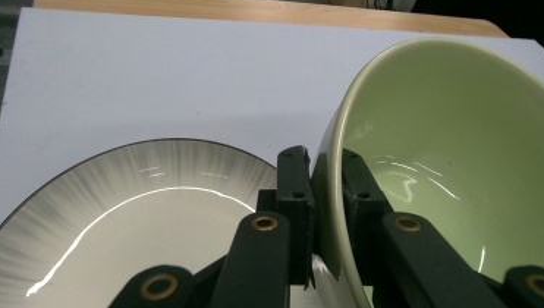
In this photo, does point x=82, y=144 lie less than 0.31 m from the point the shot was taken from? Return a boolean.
True
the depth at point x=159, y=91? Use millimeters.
Its depth is about 281 mm.
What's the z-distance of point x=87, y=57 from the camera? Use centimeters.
Its depth is about 28.6 cm.
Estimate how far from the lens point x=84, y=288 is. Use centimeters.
Depth: 17.7 cm.
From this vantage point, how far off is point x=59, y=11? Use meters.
I'd estimate 0.314 m.
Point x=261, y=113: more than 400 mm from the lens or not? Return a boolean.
False
